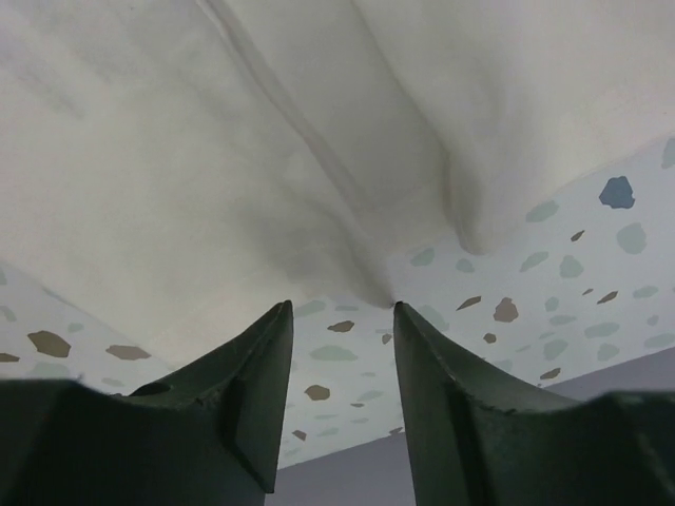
Query: How far ahead of the fingertips, along the gripper's axis, is the white cloth at (216, 160)?
Result: ~25 millimeters.
Query: hand lined up w/ the white cloth at (216, 160) to within 40 millimeters? (yes/no)
Result: No.
